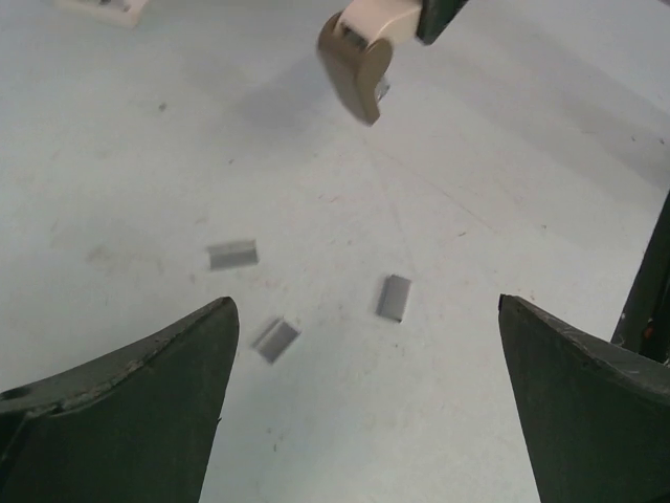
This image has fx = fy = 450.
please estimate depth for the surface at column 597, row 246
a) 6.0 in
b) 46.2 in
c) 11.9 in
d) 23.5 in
c

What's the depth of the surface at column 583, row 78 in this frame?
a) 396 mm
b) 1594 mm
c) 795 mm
a

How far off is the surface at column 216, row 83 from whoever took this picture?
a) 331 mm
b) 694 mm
a

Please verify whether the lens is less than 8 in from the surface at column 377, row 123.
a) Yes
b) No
b

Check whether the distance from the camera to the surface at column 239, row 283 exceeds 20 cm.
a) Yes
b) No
a

